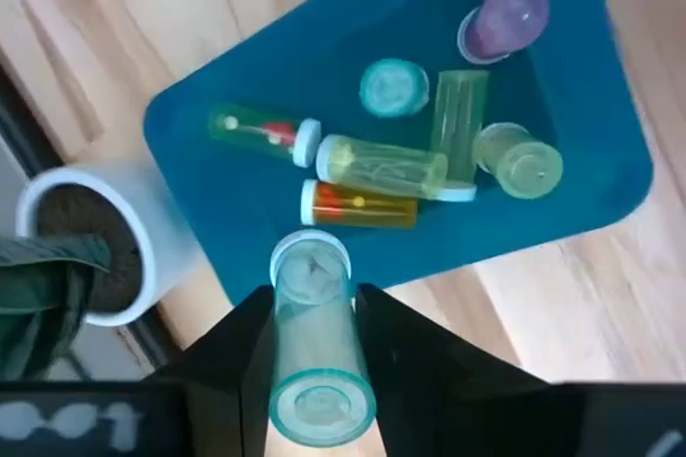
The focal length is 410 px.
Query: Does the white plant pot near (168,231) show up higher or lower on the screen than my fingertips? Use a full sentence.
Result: The white plant pot near (168,231) is higher in the photo.
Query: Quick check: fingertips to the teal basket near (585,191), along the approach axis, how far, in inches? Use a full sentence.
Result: In the pointing direction, the distance still to close between the jaws and the teal basket near (585,191) is 2.5 inches.
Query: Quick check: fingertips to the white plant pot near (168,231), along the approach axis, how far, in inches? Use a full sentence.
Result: In the pointing direction, the distance still to close between the jaws and the white plant pot near (168,231) is 4.6 inches.
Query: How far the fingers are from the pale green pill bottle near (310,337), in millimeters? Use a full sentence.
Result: The Euclidean distance from the gripper fingertips to the pale green pill bottle near (310,337) is 25 millimeters.
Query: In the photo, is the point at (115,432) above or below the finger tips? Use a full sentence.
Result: The point at (115,432) appears below the finger tips in the photo.
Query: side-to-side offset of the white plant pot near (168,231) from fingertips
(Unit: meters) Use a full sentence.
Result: The lateral move that lines the hand up with the white plant pot near (168,231) is 0.074 meters to the left.
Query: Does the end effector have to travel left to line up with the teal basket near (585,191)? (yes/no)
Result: no
